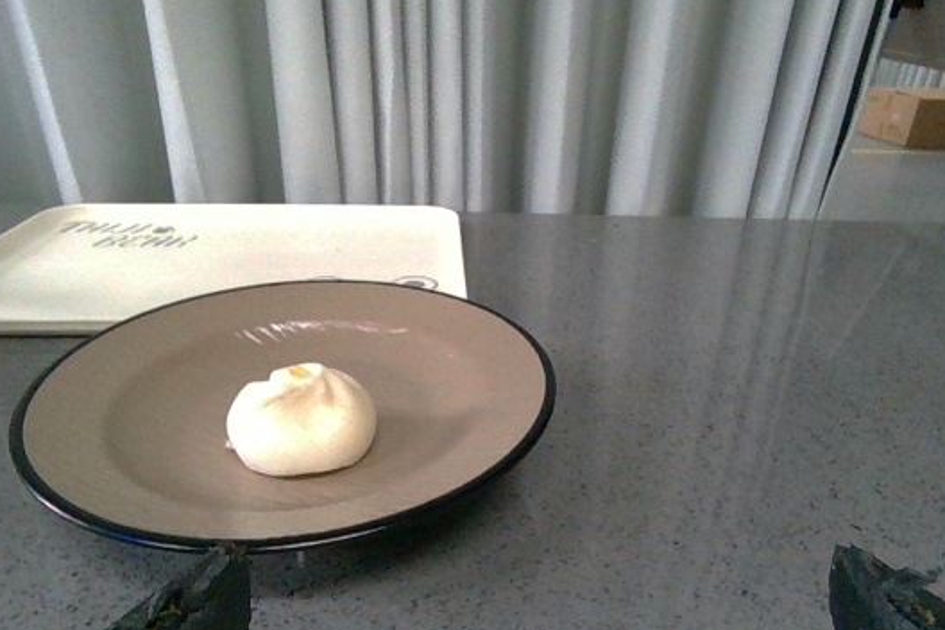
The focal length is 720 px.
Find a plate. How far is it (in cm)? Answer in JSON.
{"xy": [129, 453], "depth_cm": 28.7}
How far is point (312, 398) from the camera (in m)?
0.28
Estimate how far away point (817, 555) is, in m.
0.29
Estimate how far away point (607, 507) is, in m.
0.31
